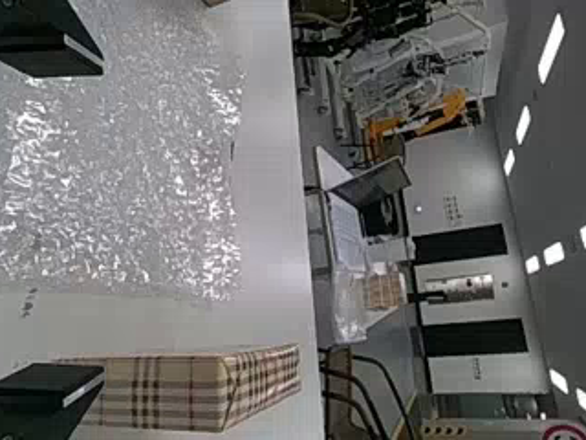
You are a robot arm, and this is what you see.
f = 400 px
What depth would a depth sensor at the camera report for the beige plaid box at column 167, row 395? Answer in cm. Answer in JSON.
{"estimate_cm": 17.9}

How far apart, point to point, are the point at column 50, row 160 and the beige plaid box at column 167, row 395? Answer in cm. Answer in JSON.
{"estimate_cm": 14.5}

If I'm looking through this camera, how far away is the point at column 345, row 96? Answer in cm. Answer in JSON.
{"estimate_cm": 505.8}

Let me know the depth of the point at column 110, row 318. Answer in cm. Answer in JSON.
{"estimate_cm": 26.1}

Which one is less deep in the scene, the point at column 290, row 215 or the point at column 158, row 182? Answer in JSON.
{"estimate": "point at column 158, row 182"}

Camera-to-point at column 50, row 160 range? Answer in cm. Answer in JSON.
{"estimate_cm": 22.3}

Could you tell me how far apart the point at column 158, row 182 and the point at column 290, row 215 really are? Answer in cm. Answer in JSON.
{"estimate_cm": 32.2}

